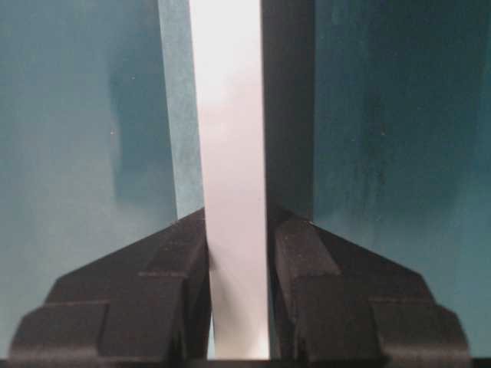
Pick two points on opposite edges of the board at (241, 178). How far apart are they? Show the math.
Real span ≈ 1.4 cm
Opposite edges: (202, 180), (264, 178)
Apparent span = √((264 − 202)² + (180 − 178)²) = 62 px
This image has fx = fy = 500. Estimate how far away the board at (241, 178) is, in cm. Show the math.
Depth = focal length × real span / apparent span = 500 × 1.4 / 62 = 11.3 cm
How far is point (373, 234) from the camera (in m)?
0.174
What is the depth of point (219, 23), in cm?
10.4
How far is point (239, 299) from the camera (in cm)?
12.6
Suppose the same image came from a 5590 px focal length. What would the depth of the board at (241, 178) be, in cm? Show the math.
Depth = focal length × real span / apparent span = 5590 × 1.4 / 62 = 126.2 cm
